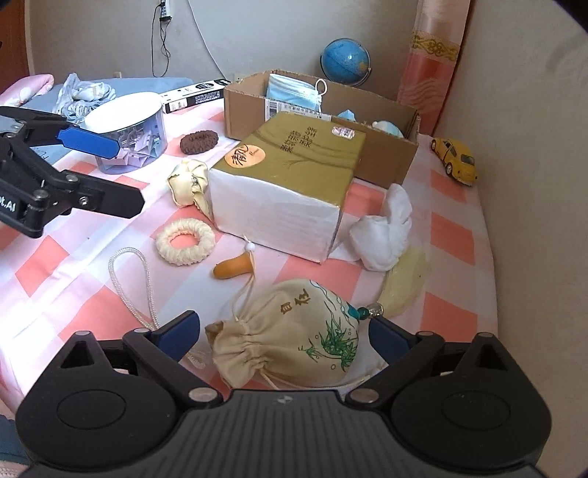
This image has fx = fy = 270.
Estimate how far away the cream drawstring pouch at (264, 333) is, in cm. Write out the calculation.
Actual span ≈ 7.6 cm
Edge pixels: (206, 334), (358, 333)
Apparent span = sqrt((358 - 206)^2 + (334 - 333)^2) = 152 px
Depth = focal length * actual span / apparent span = 270 * 7.6 / 152 = 13.5 cm
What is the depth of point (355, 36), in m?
0.907
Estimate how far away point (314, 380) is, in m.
0.126
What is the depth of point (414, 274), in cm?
20.5
